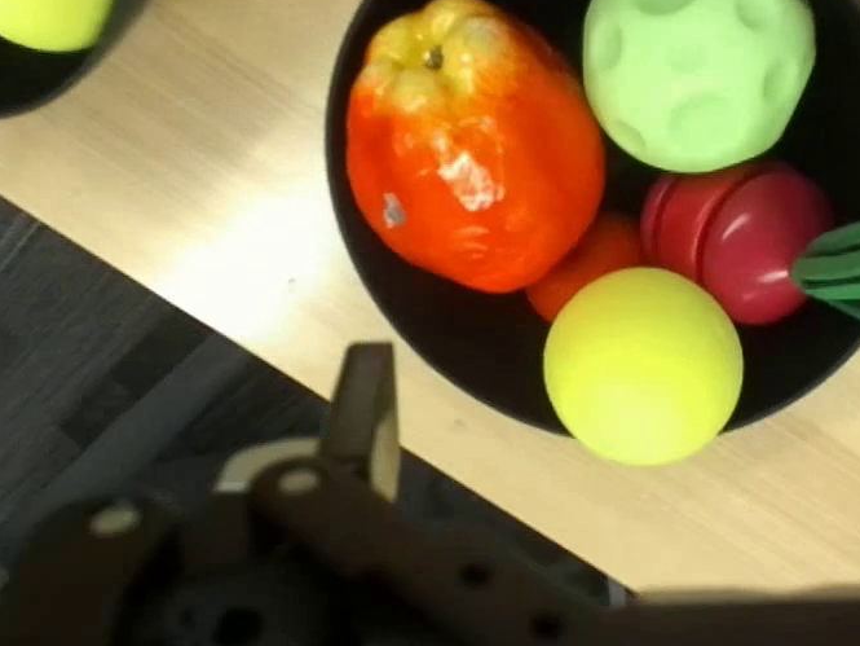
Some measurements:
Working up from the photo's lower edge, would the pale green ball near (697, 20) be met sooner than the smooth lime-yellow ball near (645, 367)?
(a) no (b) yes
a

Cropping slivers off the image's upper edge, which object is lost sooner, the pale green ball near (697, 20) or the smooth lime-yellow ball near (645, 367)?
(a) the smooth lime-yellow ball (b) the pale green ball
b

